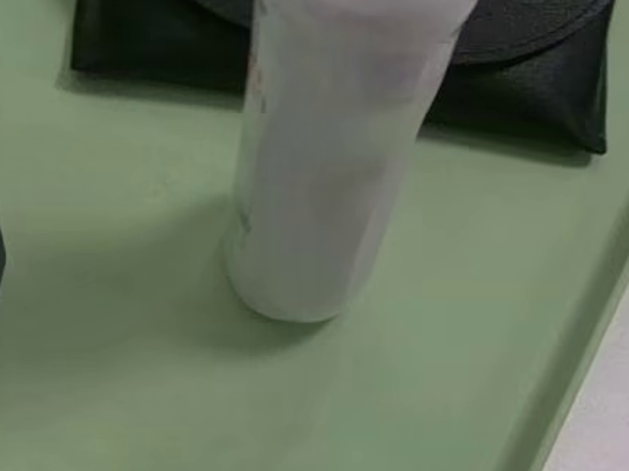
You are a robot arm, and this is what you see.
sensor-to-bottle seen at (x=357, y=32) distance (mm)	158
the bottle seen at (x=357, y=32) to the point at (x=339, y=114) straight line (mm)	23
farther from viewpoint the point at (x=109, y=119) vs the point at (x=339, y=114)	point at (x=109, y=119)
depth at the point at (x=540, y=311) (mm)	268
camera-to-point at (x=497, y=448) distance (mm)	246
